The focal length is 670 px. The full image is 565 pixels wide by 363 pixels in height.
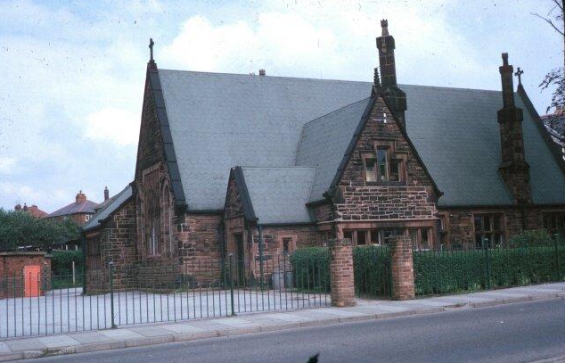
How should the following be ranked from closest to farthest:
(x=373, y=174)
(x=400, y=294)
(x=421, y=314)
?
(x=421, y=314), (x=400, y=294), (x=373, y=174)

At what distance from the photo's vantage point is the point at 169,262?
30165 millimetres

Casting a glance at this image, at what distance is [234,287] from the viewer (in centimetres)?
2937

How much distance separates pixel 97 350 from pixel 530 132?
30745 millimetres

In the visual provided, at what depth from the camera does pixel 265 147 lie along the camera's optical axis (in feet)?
108

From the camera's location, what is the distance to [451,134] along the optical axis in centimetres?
3514

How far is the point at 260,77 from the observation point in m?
36.1

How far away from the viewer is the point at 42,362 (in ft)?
38.7

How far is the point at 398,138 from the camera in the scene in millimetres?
27928

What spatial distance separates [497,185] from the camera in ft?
109

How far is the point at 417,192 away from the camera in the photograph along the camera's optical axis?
2824 cm

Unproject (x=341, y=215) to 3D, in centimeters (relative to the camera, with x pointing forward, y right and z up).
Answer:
(2675, 238, -136)

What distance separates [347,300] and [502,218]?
55.6 feet

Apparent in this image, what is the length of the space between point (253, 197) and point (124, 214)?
9.01 meters

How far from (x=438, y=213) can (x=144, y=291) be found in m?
14.5

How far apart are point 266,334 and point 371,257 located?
7474mm

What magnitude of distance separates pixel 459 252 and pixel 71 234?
65354mm

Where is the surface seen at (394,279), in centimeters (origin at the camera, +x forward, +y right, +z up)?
(1985, 334, -292)

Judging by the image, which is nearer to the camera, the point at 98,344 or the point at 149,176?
the point at 98,344

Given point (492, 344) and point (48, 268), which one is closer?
point (492, 344)

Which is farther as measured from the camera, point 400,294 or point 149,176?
point 149,176

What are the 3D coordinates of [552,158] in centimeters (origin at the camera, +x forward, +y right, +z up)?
(3643, 1480, 127)

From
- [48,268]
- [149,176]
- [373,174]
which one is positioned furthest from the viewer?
[48,268]
